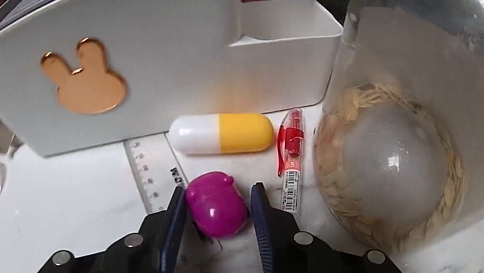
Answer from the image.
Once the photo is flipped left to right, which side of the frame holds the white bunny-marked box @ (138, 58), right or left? right
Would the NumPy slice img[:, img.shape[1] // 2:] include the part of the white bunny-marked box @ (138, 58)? no
